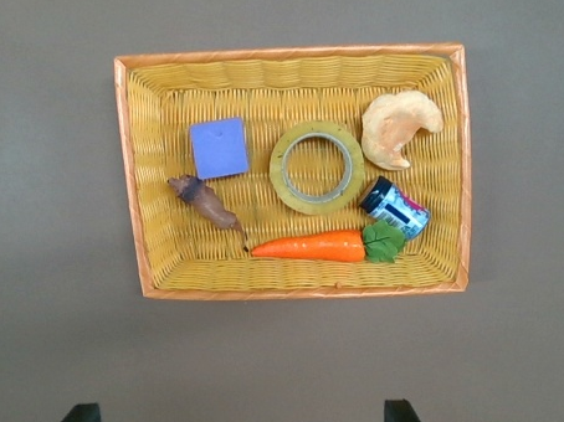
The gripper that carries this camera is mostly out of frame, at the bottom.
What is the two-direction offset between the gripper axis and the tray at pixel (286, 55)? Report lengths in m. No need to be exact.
The gripper should go 0.03 metres right and 0.21 metres up.
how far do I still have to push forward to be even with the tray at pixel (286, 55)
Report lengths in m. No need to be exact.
0.39 metres.
